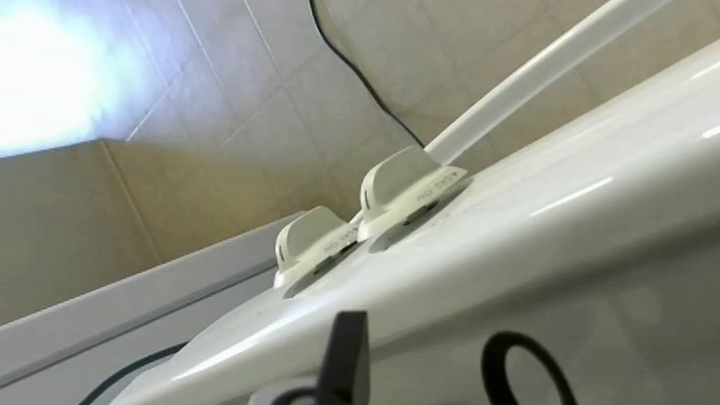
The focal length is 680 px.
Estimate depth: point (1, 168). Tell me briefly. The camera depth at point (1, 168) is 2.37 metres.
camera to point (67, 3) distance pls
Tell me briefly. From the lens, point (67, 3) is about 2.47 metres away.
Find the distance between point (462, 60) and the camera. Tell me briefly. The z-distance from the camera to point (462, 60) is 1.37 metres.
